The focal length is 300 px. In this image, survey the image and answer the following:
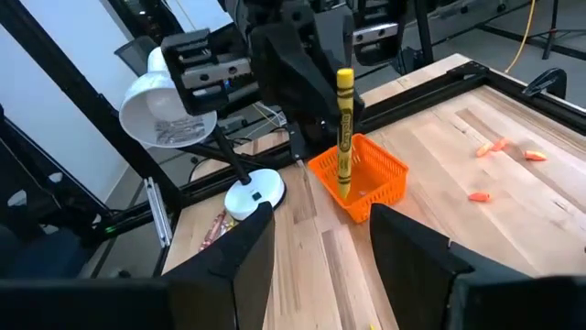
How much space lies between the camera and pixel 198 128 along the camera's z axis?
0.477 meters

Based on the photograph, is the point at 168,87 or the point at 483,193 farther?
the point at 483,193

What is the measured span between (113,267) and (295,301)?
211.3 cm

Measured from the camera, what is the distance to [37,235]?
1.584m

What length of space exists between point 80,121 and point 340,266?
3.111 metres

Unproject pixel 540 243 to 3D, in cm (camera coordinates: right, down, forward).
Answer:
(27.8, 9.0, 33.7)

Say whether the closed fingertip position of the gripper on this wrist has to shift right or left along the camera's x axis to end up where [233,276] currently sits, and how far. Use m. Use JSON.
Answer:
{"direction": "left", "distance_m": 0.023}

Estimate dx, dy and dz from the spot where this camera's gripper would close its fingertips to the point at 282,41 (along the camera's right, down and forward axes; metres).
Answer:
(-0.021, -0.098, 0.083)

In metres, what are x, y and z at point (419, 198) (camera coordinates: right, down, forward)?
(0.185, 0.052, 0.453)

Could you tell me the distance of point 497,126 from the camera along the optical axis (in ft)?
1.657

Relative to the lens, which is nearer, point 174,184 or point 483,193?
point 483,193

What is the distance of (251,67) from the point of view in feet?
0.676

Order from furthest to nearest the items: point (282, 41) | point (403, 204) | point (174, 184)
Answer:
point (174, 184) > point (403, 204) > point (282, 41)

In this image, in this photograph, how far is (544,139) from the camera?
44.4 centimetres

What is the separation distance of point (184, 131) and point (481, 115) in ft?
1.723

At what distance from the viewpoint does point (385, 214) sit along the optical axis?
3.67 inches

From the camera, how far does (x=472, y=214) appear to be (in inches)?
15.66

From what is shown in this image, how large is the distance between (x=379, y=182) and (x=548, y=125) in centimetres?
27.5

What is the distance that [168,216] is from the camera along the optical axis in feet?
2.262

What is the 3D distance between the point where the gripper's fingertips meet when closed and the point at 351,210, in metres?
0.336

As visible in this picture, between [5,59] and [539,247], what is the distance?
3.159 meters

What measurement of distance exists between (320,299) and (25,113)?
2.825 metres

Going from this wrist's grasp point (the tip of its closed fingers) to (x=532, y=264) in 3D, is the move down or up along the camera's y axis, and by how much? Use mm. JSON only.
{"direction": "down", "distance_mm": 92}

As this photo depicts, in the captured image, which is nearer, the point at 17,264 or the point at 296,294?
the point at 296,294

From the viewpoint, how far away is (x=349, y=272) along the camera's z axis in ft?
1.325

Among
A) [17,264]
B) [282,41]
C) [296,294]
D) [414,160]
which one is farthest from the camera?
[17,264]

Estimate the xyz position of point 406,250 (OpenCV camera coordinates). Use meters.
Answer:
(0.028, 0.022, 0.077)
